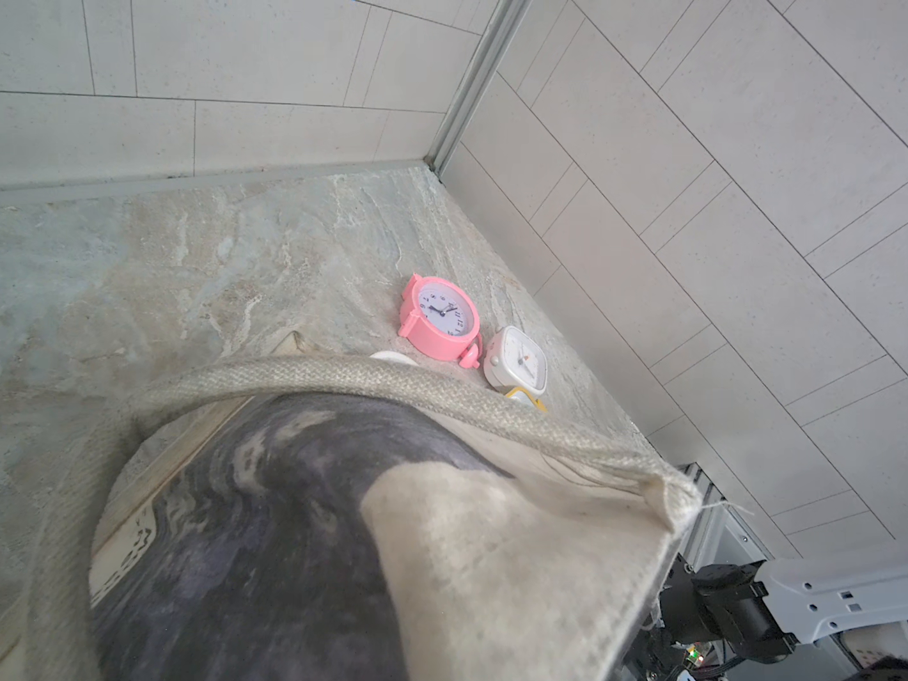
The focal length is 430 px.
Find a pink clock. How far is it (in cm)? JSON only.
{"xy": [439, 321], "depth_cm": 58.7}
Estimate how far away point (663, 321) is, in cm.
69.5
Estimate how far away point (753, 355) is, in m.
0.640
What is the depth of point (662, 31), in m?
0.568
